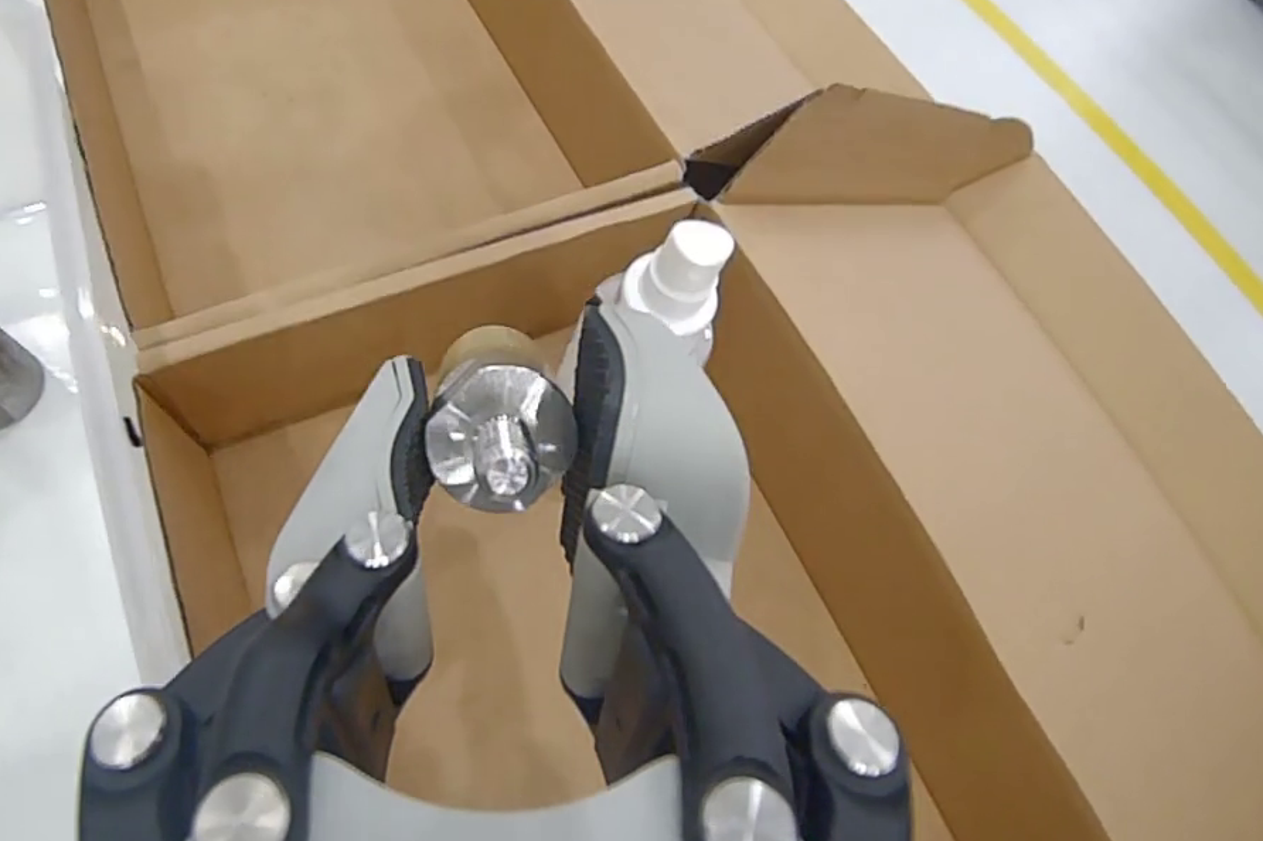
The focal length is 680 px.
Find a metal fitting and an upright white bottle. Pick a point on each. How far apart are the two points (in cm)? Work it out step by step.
Metal fitting: pixel (487, 452), depth ≈ 11.2 cm
Upright white bottle: pixel (677, 275), depth ≈ 16.5 cm
Offset in the image plane ≈ 5.6 cm
Depth offset = 16.5 − 11.2 = 5.3 cm
Distance = √(offset in the image plane² + depth offset²) = √(5.6² + 5.3²) = 7.7 cm
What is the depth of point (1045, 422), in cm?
29.3
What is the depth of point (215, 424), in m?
0.251
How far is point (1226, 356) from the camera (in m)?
1.214
